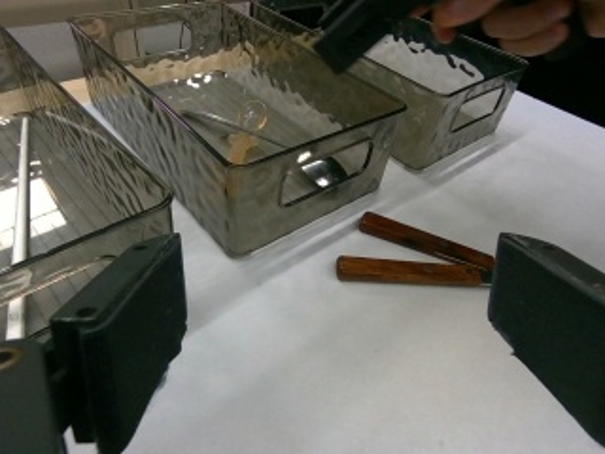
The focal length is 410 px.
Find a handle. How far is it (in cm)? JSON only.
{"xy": [358, 269], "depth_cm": 26.8}
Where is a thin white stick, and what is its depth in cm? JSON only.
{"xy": [16, 322], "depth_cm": 21.1}
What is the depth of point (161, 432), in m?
0.192
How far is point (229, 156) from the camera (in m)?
0.353
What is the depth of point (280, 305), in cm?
25.3
